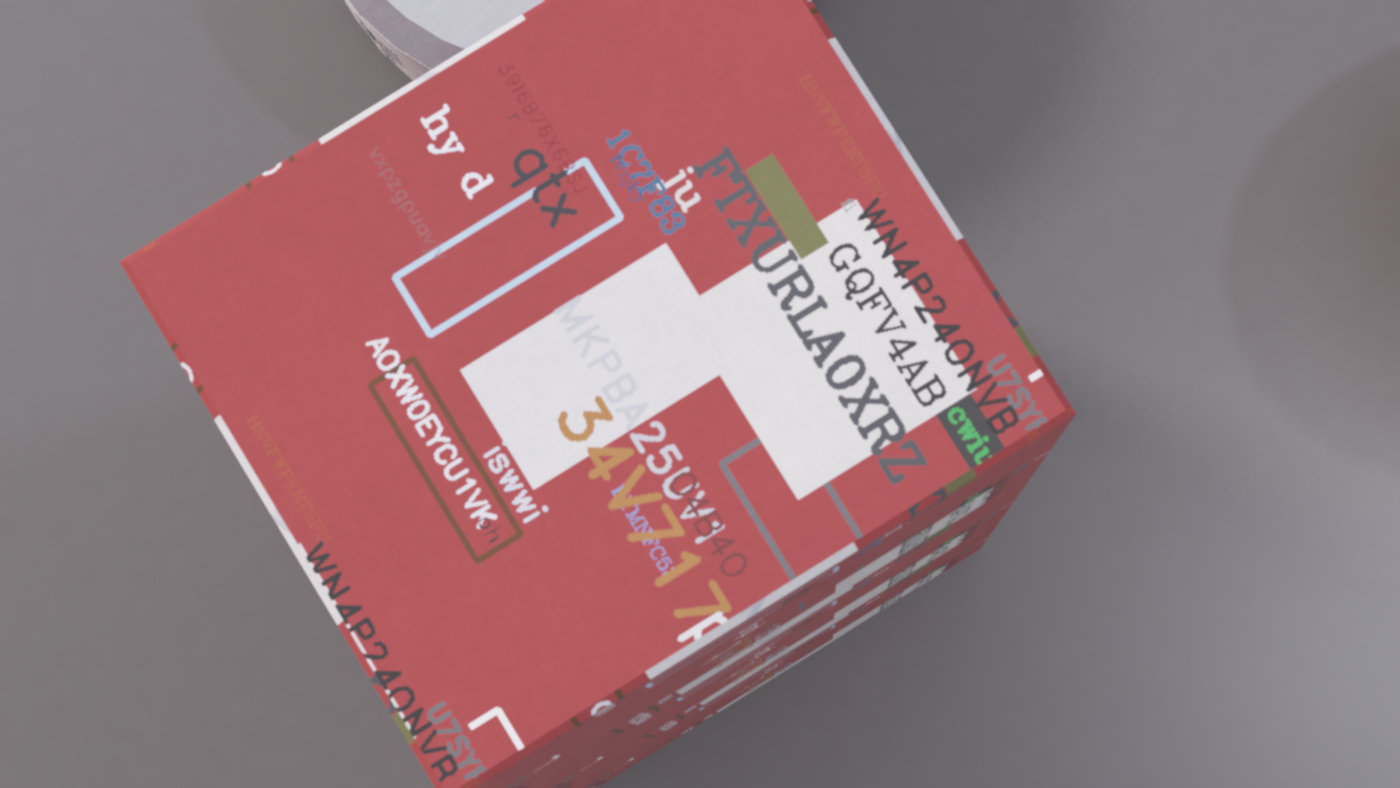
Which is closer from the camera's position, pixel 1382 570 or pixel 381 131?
pixel 381 131

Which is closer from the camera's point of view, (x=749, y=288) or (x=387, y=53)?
(x=749, y=288)

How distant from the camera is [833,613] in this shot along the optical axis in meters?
0.39

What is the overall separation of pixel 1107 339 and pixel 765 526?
20.0cm

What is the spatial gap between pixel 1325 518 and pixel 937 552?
0.10 meters

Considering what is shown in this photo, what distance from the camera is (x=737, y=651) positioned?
1.114ft

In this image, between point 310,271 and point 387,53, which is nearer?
point 310,271

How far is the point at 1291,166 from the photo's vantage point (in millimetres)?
485

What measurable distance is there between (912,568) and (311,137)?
0.14 meters

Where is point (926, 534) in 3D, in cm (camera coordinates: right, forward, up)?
(2.5, 34.2, -1.6)

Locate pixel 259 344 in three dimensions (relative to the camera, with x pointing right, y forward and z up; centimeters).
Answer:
(-4.3, 29.7, 0.5)

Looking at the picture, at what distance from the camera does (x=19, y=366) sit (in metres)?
0.49

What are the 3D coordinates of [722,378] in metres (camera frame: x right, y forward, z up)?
(0.002, 0.295, 0.002)

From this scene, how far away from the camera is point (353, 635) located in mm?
294

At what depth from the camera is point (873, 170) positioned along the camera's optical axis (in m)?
0.30

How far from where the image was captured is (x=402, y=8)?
0.46 m

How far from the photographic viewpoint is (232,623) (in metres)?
0.48

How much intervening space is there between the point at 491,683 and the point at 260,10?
22.8 centimetres

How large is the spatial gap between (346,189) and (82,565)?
0.20 m

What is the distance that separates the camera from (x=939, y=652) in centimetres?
47.8
